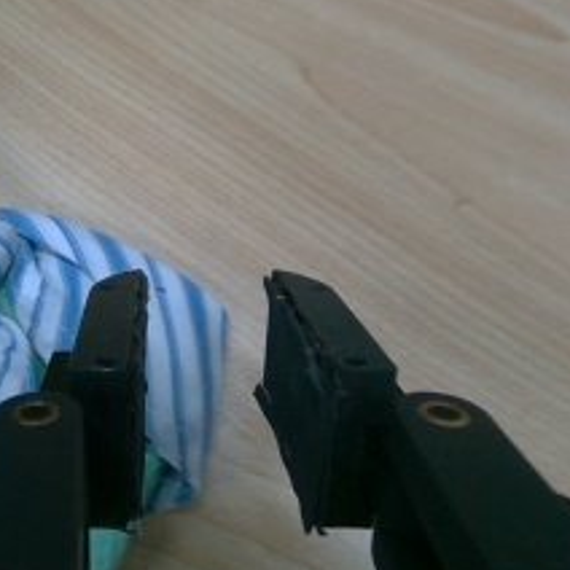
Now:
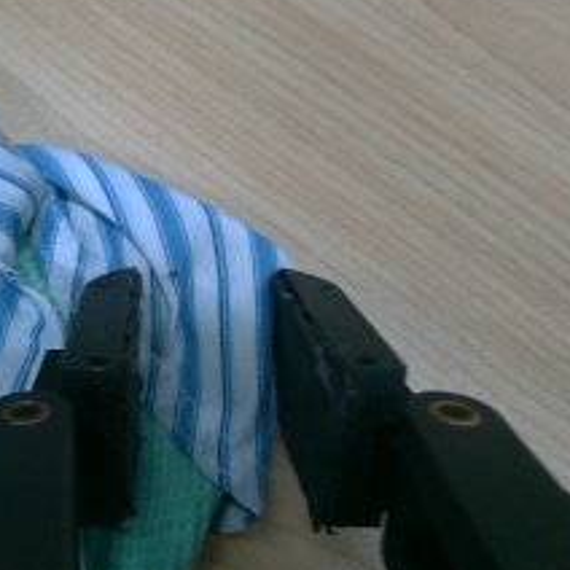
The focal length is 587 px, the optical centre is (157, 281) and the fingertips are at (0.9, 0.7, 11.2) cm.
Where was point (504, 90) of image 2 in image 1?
[380, 162]
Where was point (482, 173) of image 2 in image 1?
[363, 228]
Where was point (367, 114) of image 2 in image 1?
[272, 183]
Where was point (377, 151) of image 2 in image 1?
[280, 212]
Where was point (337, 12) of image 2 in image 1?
[250, 102]
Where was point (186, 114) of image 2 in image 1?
[128, 185]
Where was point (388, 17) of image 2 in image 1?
[290, 106]
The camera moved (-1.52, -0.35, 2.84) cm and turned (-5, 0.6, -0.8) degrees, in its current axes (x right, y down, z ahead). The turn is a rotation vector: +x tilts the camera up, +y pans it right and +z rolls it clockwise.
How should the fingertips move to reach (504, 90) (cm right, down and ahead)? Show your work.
In image 1: (380, 162)
Lens distortion: small
Without the rotation = (380, 162) rotated by (5, -0.6, 0.8) degrees = (380, 111)
Parallax in x = 380 - 504 = -124 px
Pixels from centre = 380 - 157 = 223 px
Depth = (focal length * move right - pixels from centre * move ahead) / parallax = (587 * (-1.52) - 223 * 2.84) / (-124) = (-892.24 - 633.32) / (-124) = -1525.56 / (-124) = 12.3 cm
Right of the camera = (x - centre x) * depth / focal length = (504 - 157) * 12.3 / 587 = 7.3 cm
Down from the camera = (y - centre y) * depth / focal length = (90 - 281) * 12.3 / 587 = -4.0 cm
Offset = (right, down, depth) - fingertips = (7.3, -4.0, 12.3) - (0.9, 0.7, 11.2) = (6.4, -4.7, 1.1) cm
Would closing now pinch that exact spot? no
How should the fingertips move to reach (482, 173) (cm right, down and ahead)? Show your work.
In image 1: (363, 228)
Lens distortion: small
Without the rotation = (363, 228) rotated by (5, -0.6, 0.8) degrees = (360, 179)
Parallax in x = 360 - 482 = -122 px
Pixels from centre = 360 - 157 = 203 px
Depth = (focal length * move right - pixels from centre * move ahead) / parallax = (587 * (-1.52) - 203 * 2.84) / (-122) = (-892.24 - 576.52) / (-122) = -1468.76 / (-122) = 12.0 cm
Right of the camera = (x - centre x) * depth / focal length = (482 - 157) * 12.0 / 587 = 6.6 cm
Down from the camera = (y - centre y) * depth / focal length = (173 - 281) * 12.0 / 587 = -2.2 cm
Offset = (right, down, depth) - fingertips = (6.6, -2.2, 12.0) - (0.9, 0.7, 11.2) = (5.7, -2.9, 0.8) cm
Would closing now pinch that exact spot? no
